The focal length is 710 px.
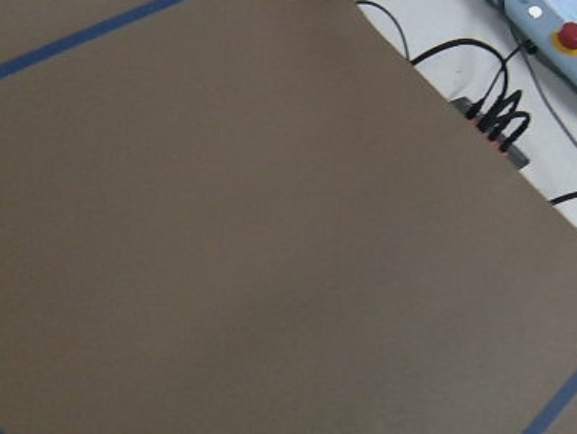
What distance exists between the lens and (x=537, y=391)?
454 mm

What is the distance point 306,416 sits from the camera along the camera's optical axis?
413mm

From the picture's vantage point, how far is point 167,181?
1.539 ft

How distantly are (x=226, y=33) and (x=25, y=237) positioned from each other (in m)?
0.215

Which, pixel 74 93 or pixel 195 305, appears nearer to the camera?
pixel 195 305

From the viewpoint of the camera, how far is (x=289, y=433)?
1.330 feet

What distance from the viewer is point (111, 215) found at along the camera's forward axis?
448 millimetres

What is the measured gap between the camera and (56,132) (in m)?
0.468

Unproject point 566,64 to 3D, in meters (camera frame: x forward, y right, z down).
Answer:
(0.738, 0.294, -0.162)

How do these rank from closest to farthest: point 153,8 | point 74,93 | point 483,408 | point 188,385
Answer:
point 188,385
point 483,408
point 74,93
point 153,8

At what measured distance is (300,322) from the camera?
44.1 centimetres

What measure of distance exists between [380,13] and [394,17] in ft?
0.157

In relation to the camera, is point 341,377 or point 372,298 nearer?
point 341,377

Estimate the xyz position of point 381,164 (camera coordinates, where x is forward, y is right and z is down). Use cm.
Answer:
(51.8, 6.8, -3.8)

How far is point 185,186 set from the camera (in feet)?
1.543

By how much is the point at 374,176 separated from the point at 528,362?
16.7cm

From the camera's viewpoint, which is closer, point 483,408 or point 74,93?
point 483,408

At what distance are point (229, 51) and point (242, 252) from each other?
16.4 cm

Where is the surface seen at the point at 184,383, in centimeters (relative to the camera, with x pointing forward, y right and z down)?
(40.7, -5.9, 9.4)

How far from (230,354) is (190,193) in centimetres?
11.0

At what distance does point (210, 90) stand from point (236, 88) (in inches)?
0.75

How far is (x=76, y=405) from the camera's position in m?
0.388

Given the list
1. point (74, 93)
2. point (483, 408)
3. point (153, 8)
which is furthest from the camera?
point (153, 8)
